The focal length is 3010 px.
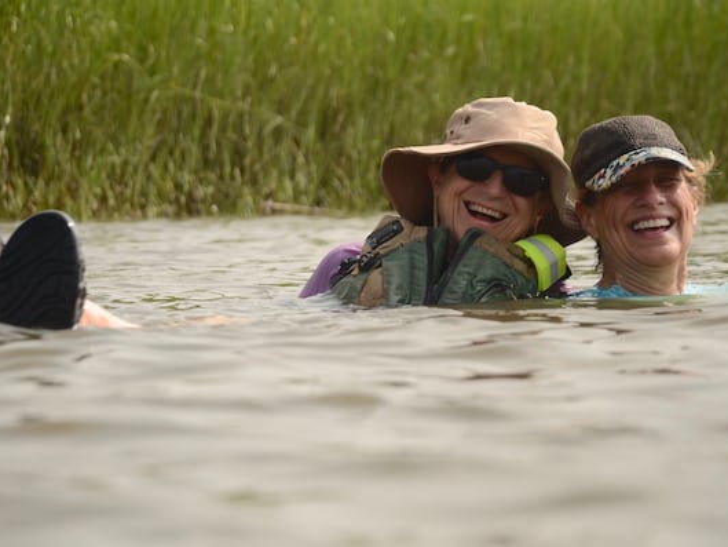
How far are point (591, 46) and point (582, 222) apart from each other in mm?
11029

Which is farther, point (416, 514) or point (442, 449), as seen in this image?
point (442, 449)

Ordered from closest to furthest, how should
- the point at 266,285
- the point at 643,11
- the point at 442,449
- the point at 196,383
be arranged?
the point at 442,449, the point at 196,383, the point at 266,285, the point at 643,11

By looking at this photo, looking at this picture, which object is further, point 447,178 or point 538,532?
point 447,178

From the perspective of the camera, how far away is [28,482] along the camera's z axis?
4692 millimetres

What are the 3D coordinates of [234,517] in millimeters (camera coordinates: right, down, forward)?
(-187, 352, 4350)

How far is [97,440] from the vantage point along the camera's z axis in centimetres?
534

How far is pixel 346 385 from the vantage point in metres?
6.50

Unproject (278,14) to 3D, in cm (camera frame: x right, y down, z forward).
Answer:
(-54, -165, 1915)

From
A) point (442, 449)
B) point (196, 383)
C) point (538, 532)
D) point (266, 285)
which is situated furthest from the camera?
point (266, 285)

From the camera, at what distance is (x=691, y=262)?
1442 cm

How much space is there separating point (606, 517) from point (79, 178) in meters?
13.3

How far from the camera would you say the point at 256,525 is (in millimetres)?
4269

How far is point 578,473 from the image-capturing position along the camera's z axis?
488cm

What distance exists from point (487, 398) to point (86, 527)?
2063mm

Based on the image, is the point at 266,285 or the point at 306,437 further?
the point at 266,285

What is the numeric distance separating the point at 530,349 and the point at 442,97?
12.4m

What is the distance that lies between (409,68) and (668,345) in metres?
12.4

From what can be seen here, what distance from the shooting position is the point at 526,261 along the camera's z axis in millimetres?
9691

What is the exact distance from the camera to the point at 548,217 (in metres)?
10.2

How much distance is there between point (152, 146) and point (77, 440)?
507 inches

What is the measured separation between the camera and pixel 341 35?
19.5m

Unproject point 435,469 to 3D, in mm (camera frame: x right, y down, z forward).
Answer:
(117, 320, 4923)
